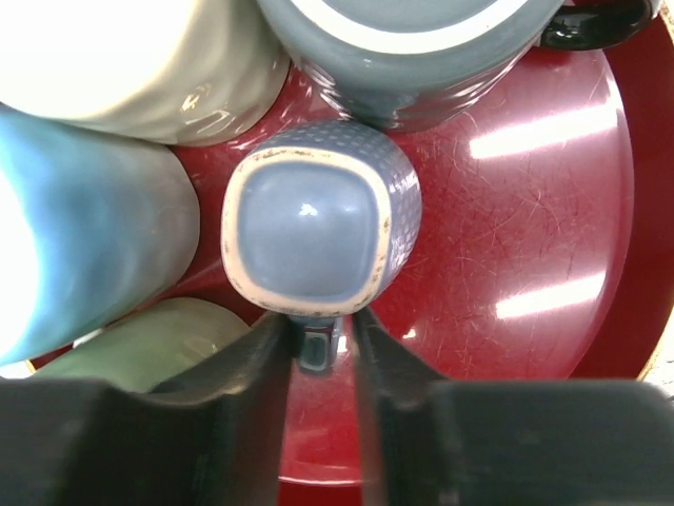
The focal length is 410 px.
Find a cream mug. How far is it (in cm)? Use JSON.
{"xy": [187, 73], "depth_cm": 11.2}
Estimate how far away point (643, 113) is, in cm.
15.9
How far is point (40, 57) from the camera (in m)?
0.103
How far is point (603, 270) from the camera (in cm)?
17.9
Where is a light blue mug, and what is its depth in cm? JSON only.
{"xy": [321, 211], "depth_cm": 9.6}
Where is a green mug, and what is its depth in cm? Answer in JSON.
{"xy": [160, 342], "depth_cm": 14.8}
